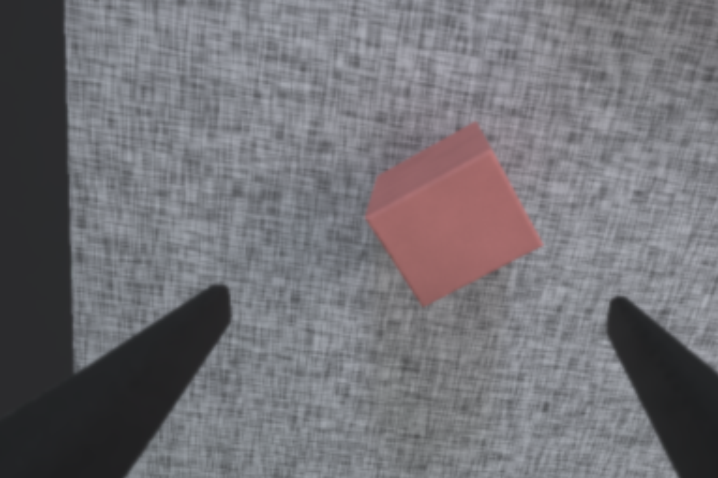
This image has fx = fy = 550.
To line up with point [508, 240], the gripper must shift right.
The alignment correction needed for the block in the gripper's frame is 0.9 cm to the right and 1.5 cm up.
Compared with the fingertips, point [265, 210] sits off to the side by 7.4 cm to the left.
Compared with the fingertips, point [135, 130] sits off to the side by 12.7 cm to the left.
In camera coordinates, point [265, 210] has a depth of 24.9 cm.
